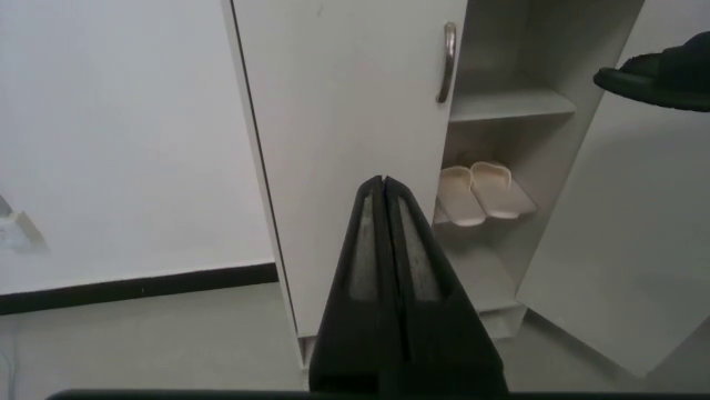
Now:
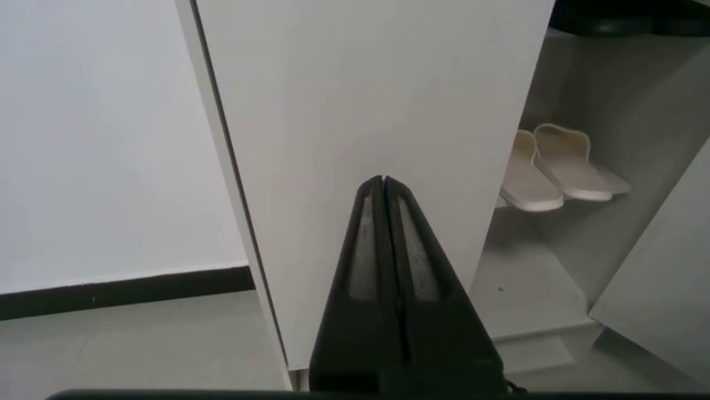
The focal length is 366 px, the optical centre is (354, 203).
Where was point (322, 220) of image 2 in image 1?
[325, 234]
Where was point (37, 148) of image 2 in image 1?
[119, 180]
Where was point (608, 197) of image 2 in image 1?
[515, 215]
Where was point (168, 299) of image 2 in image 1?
[202, 290]
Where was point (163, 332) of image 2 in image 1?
[200, 316]
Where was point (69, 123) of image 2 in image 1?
[144, 163]
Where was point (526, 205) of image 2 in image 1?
[458, 221]
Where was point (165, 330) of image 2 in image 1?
[202, 314]
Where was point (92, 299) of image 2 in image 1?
[144, 290]
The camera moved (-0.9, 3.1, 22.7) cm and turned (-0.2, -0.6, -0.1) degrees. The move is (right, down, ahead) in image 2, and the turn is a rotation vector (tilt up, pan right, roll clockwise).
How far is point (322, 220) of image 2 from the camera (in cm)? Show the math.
Same point in image 1: (325, 234)
Lens distortion: small
With the camera's turn undone = (325, 234) rotated by (0.2, 0.6, 0.1) degrees = (329, 233)
Shift in y = 233 - 220 = 13 px
Pixels from centre = 233 - 203 = 30 px
Depth = (focal length * move down - pixels from centre * move ahead) / shift = (366 * 3.1 - 30 * 22.7) / 13 = (1134.6 - 681) / 13 = 453.6 / 13 = 34.9 cm
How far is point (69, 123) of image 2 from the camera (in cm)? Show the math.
Same point in image 1: (144, 163)
Lens distortion: small
With the camera's turn undone = (144, 163) rotated by (0.2, 0.6, 0.1) degrees = (149, 162)
Shift in x = 149 - 69 = 80 px
Pixels from centre = 149 - 354 = -205 px
Depth = (focal length * move right - pixels from centre * move ahead) / shift = (366 * (-0.9) - (-205) * 22.7) / 80 = (-329.4 - (-4653.5)) / 80 = 4324.1 / 80 = 54.1 cm
